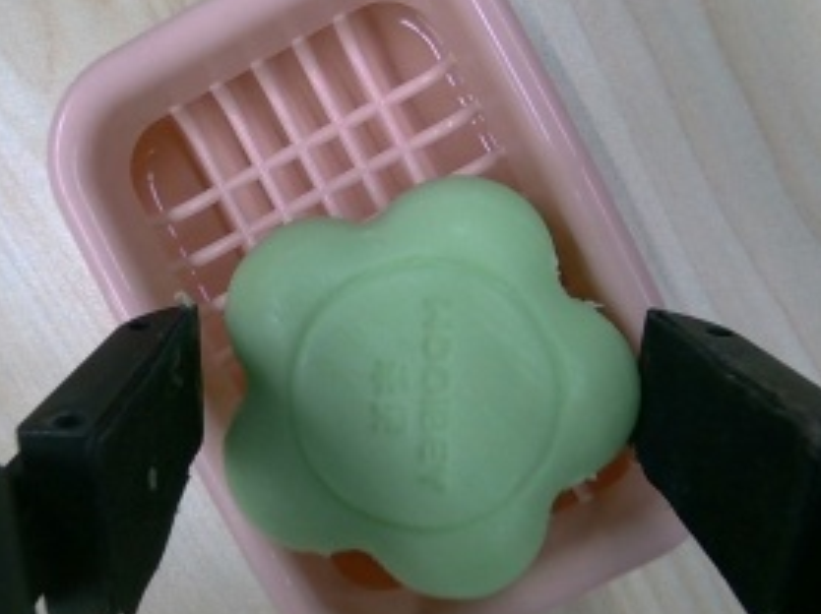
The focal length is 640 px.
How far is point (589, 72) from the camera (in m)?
0.135
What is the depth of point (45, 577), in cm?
6.8
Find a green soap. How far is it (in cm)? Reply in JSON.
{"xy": [438, 405], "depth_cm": 9.1}
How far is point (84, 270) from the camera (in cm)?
14.4
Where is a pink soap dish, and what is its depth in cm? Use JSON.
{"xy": [344, 84], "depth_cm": 12.7}
